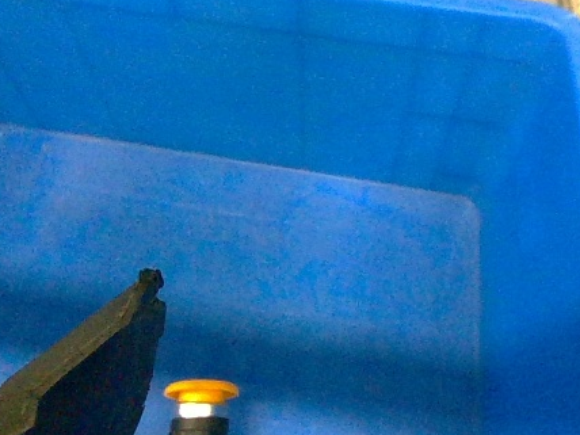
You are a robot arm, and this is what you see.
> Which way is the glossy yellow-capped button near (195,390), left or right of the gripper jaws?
left
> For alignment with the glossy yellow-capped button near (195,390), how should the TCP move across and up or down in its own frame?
left 0.08 meters / down 0.17 meters
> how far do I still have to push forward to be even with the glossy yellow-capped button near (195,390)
0.11 meters
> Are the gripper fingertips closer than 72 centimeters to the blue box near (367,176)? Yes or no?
yes
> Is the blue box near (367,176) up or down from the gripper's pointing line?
down
